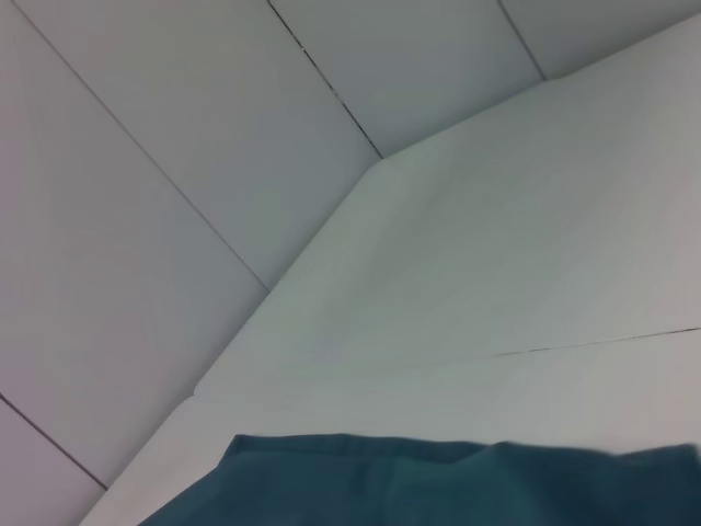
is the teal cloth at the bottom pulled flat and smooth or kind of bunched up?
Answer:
it looks kind of bunched up, with an uneven, wavy top edge.
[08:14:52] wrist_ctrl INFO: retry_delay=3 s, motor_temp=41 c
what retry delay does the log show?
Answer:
the log shows a retry delay of 3 s.
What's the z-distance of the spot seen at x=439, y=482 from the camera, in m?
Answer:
approximately 0.468 m
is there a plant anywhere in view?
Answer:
no, no plant here
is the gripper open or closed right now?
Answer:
can't tell, since no gripper fingers show up in the photo.
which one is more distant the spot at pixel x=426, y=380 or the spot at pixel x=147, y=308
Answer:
the spot at pixel x=147, y=308
